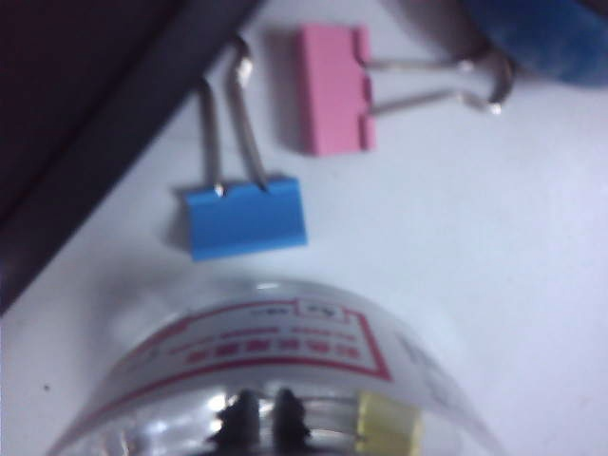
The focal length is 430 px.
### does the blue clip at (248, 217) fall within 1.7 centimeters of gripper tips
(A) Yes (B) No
(B) No

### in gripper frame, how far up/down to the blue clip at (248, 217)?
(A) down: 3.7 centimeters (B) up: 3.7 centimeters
(B) up: 3.7 centimeters

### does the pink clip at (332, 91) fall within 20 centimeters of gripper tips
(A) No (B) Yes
(B) Yes

